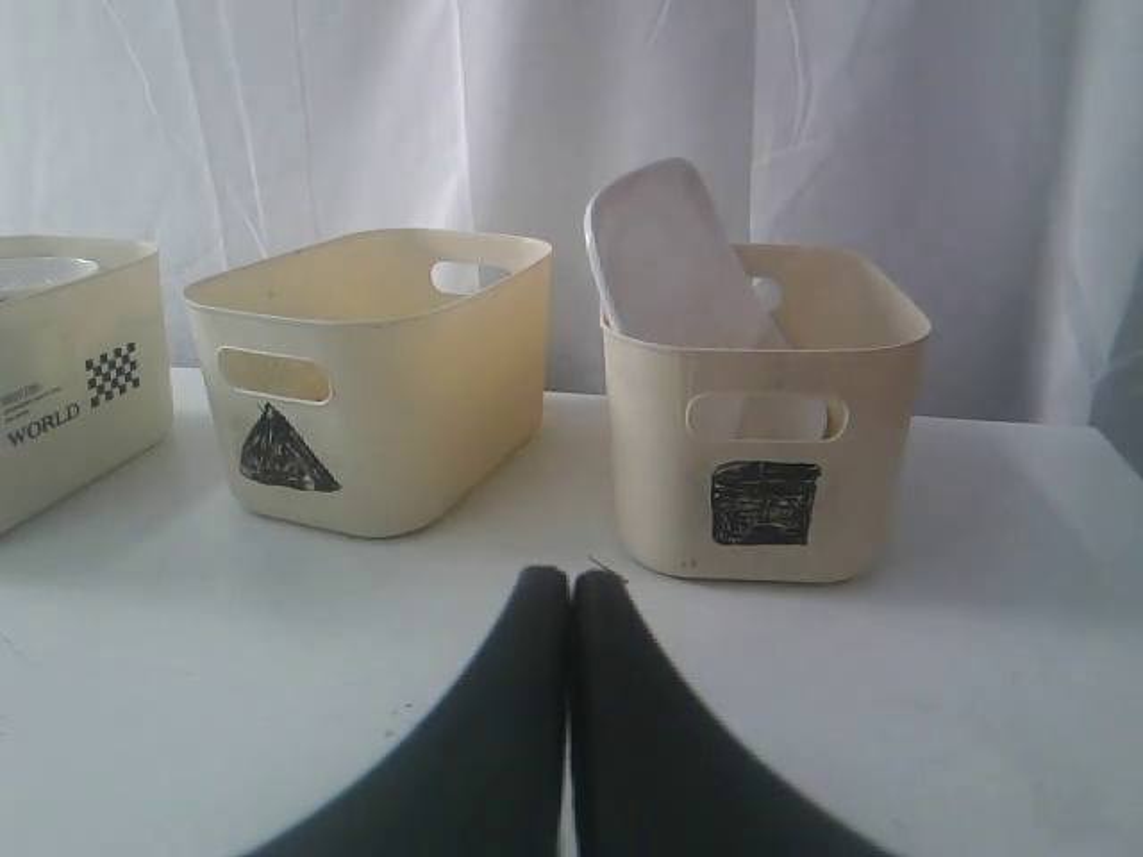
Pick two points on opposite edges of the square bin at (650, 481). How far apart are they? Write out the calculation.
Actual size ≈ 14.9 cm
Opposite edges: (610, 406), (910, 418)
Size in pixels = √((910 − 610)² + (418 − 406)²) = 300 px
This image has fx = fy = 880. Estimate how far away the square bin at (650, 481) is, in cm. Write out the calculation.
Distance = focal length × actual size ÷ size in pixels = 880 × 14.9 ÷ 300 = 43.7 cm
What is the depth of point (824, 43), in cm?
66.5
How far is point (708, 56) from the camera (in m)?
0.684
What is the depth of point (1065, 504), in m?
0.548
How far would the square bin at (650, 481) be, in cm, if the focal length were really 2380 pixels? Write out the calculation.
Distance = focal length × actual size ÷ size in pixels = 2380 × 14.9 ÷ 300 = 118.2 cm
